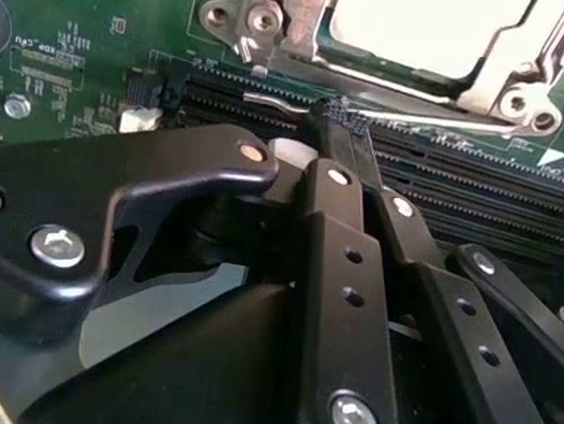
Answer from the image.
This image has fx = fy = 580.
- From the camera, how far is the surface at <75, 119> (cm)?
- 17.6 centimetres
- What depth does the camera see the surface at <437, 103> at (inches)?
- 6.1 inches
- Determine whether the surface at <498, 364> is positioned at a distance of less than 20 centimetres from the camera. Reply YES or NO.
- YES
